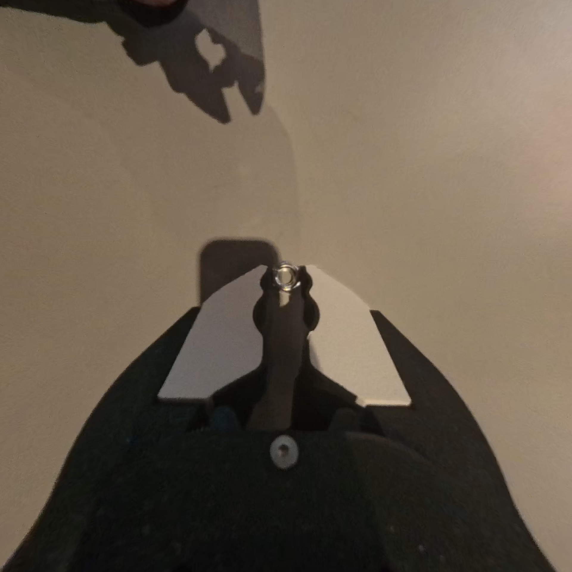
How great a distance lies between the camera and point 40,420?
12.9 cm

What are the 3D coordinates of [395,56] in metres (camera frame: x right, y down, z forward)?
(0.081, -0.169, 0.177)

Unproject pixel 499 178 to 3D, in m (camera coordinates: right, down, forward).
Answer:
(0.148, -0.074, 0.166)

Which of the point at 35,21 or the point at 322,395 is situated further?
the point at 35,21

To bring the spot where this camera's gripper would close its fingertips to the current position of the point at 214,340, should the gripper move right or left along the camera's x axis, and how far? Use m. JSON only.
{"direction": "left", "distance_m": 0.024}

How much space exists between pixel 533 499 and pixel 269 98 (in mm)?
294

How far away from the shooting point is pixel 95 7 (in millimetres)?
169

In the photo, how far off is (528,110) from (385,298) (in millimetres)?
180

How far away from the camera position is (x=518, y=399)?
0.471 ft

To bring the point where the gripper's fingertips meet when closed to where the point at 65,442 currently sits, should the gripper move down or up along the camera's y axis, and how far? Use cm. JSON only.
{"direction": "down", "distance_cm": 9.3}

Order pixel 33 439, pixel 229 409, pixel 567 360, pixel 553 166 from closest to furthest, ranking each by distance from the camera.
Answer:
1. pixel 229 409
2. pixel 33 439
3. pixel 567 360
4. pixel 553 166

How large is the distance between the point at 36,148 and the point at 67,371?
0.140 meters

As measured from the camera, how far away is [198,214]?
151 mm

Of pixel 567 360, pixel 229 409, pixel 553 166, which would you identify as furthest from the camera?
pixel 553 166

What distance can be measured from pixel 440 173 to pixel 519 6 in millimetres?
166

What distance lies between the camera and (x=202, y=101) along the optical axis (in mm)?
163

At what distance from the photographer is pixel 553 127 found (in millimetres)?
175

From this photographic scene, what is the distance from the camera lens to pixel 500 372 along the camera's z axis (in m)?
0.146

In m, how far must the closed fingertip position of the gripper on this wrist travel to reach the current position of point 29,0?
0.262

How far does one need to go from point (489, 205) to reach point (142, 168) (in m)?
0.231

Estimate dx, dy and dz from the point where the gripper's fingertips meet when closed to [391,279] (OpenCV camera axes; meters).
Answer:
(0.066, 0.005, 0.008)

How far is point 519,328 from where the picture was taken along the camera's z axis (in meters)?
0.151

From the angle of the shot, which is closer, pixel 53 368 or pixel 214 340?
pixel 214 340

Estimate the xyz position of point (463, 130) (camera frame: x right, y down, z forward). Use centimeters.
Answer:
(12.6, -11.0, 17.0)

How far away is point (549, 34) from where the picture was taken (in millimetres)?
187

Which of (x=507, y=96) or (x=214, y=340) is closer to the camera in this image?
(x=214, y=340)

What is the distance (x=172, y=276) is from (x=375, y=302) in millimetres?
125
